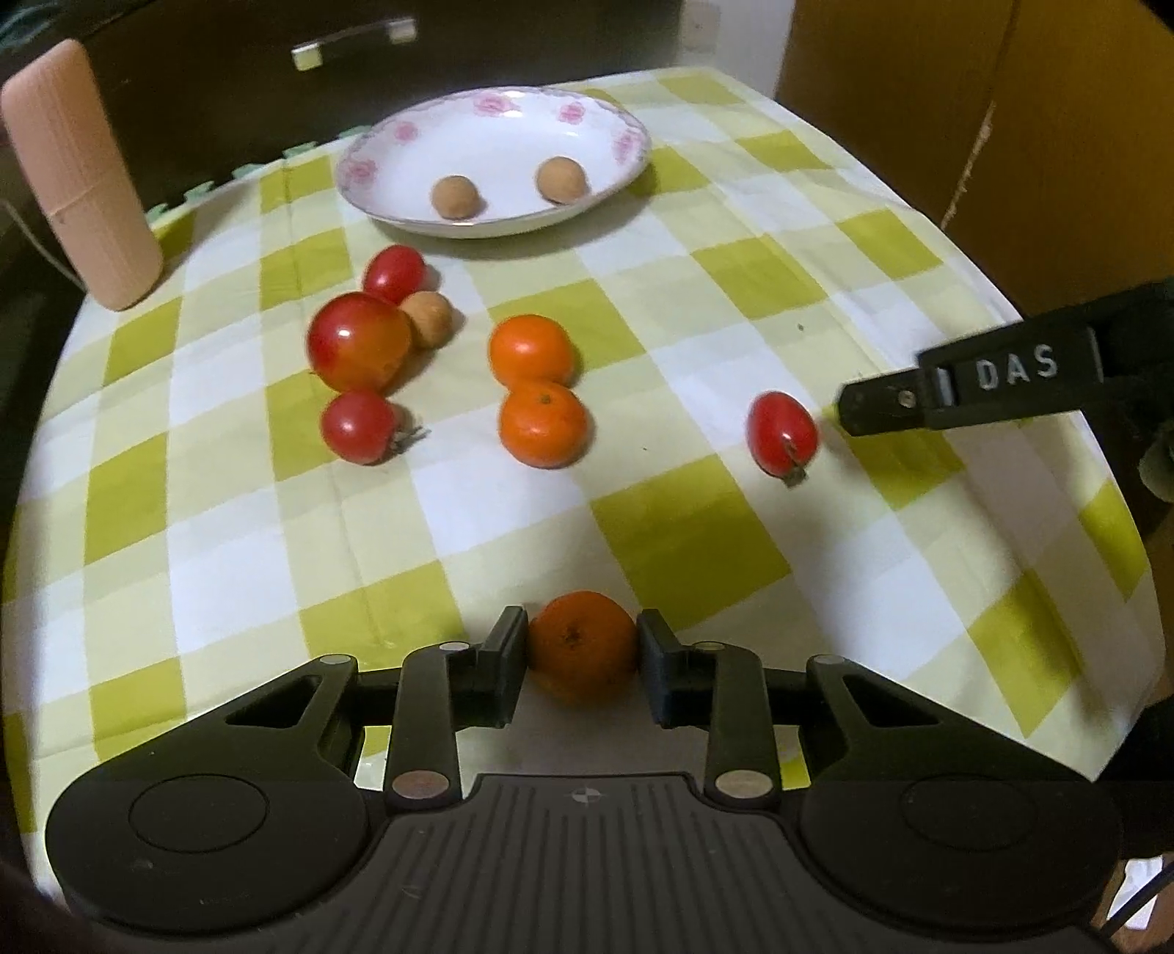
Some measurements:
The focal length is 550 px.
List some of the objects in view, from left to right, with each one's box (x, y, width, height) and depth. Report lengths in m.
1. red cherry tomato: [307, 292, 105, 101]; 0.192 m
2. red cherry tomato: [320, 391, 78, 74]; 0.187 m
3. white floral plate: [335, 87, 315, 151]; 0.311 m
4. red cherry tomato: [362, 245, 64, 60]; 0.226 m
5. brown round nut: [398, 290, 55, 59]; 0.219 m
6. brown round nut: [431, 175, 52, 46]; 0.255 m
7. brown round nut: [536, 156, 53, 48]; 0.255 m
8. red cherry tomato: [746, 392, 74, 95]; 0.193 m

